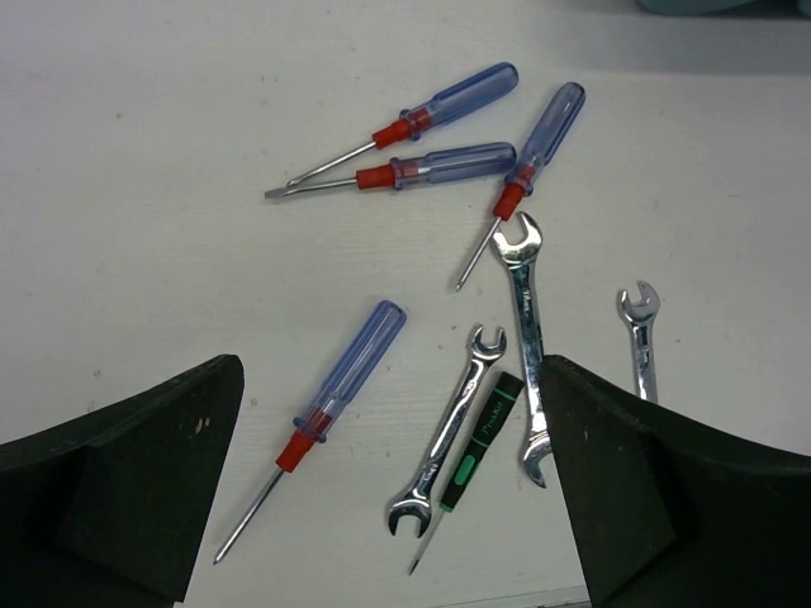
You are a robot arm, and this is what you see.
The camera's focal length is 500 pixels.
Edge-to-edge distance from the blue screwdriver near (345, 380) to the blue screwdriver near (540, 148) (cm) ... 3.7
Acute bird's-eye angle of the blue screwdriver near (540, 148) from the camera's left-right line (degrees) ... 58
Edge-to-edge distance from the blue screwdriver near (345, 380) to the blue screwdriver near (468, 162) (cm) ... 6.7
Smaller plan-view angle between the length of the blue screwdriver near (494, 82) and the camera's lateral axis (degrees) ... 30
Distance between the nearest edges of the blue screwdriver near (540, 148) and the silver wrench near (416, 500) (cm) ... 2.7
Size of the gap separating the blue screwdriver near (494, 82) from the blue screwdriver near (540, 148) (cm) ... 2.5
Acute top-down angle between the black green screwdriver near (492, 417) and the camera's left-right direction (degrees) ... 62
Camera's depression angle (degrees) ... 81
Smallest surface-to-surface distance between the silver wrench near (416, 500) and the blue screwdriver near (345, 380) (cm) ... 4.5
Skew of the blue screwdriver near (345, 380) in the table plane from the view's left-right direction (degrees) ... 54
